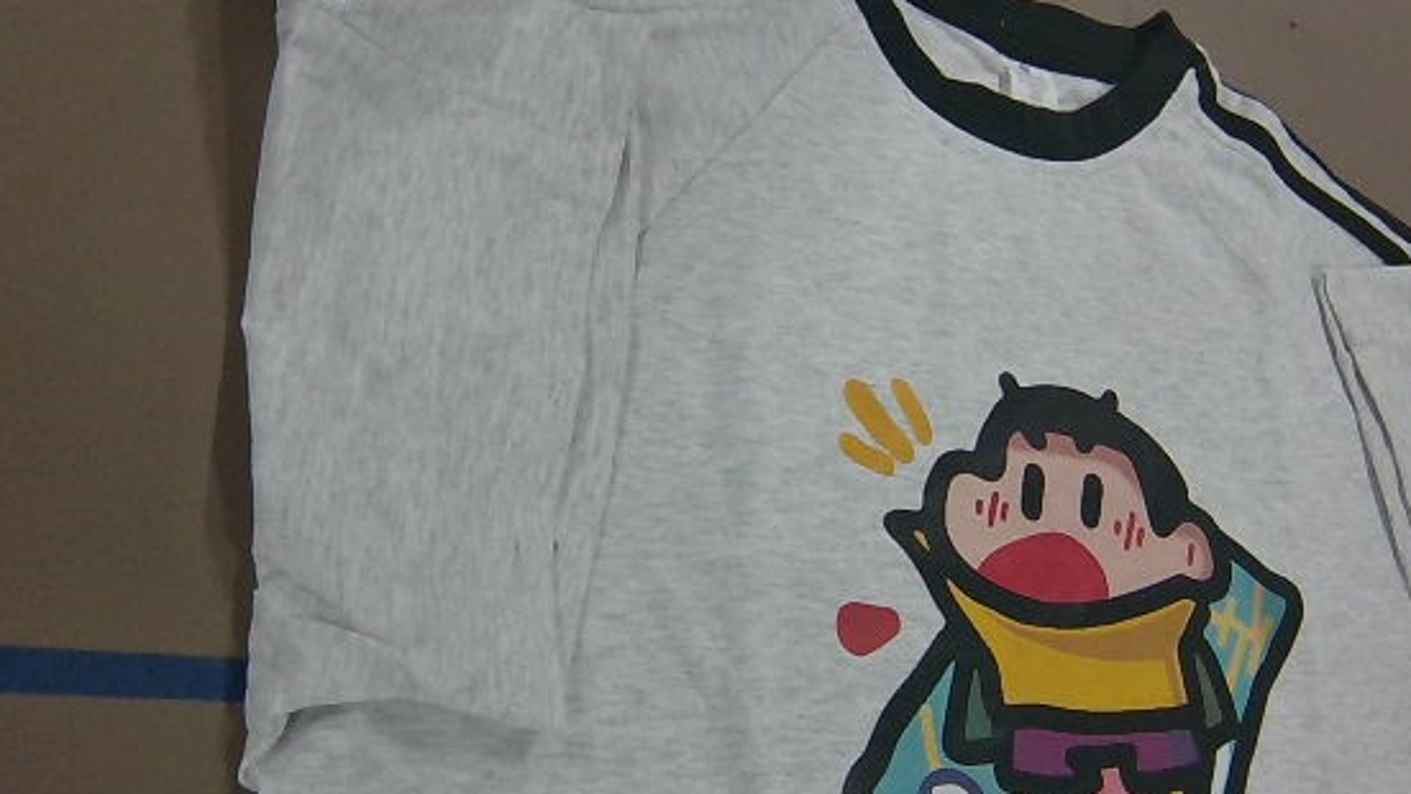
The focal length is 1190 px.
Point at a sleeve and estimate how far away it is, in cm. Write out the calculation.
Position in the image: (446, 208)
Endpoints: (247, 339), (622, 368)
Size in pixels = sqrt((622 - 247)**2 + (368 - 339)**2) = 376 px
Actual size ~ 10.5 cm
Distance = focal length * actual size / size in pixels = 1190 * 10.5 / 376 = 33.2 cm
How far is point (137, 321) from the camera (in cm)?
29.3
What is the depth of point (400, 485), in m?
0.308
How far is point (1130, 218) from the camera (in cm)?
47.4
